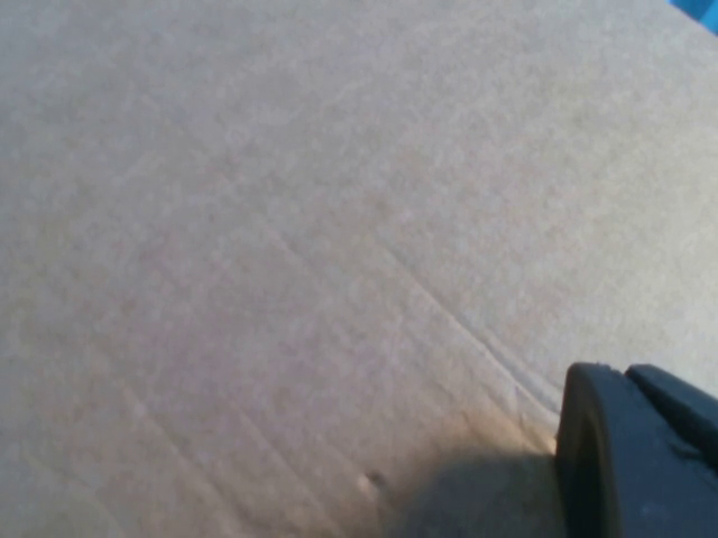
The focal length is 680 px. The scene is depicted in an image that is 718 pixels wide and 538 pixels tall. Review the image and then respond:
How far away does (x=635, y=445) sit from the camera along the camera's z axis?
3.43 inches

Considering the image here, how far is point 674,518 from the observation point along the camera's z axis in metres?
0.07

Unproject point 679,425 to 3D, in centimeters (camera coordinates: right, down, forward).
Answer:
(4.5, 2.0, 9.3)

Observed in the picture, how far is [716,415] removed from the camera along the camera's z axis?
0.09 meters

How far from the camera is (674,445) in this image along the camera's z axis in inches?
3.45

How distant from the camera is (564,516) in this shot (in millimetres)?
112

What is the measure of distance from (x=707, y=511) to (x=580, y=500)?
3.1 centimetres

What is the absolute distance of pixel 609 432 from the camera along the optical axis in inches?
3.52

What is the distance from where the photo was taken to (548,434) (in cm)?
12.5

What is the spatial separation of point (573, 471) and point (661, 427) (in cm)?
1.9

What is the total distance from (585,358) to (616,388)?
0.087ft

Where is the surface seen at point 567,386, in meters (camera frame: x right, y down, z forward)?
(0.036, 0.018, 0.115)

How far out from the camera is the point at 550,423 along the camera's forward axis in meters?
0.13

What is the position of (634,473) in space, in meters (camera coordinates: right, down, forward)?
(0.033, 0.023, 0.080)

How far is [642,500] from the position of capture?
2.94 inches
